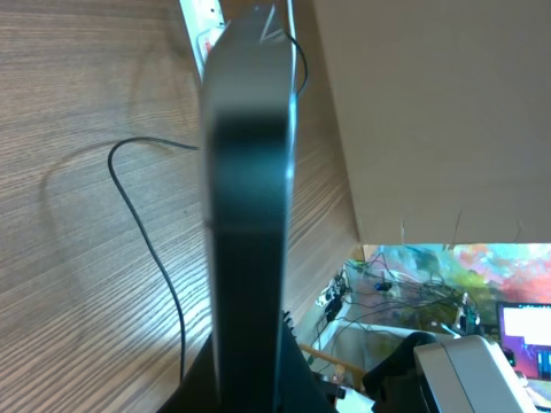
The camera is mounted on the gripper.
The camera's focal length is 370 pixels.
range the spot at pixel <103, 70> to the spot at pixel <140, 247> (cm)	20
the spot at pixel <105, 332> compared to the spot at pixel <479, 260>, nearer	spot at pixel <105, 332>
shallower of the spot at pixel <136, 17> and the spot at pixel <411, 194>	spot at pixel <136, 17>
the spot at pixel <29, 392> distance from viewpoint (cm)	32
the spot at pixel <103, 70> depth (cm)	40
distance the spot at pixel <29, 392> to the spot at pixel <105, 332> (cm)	8
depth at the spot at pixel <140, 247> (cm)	43
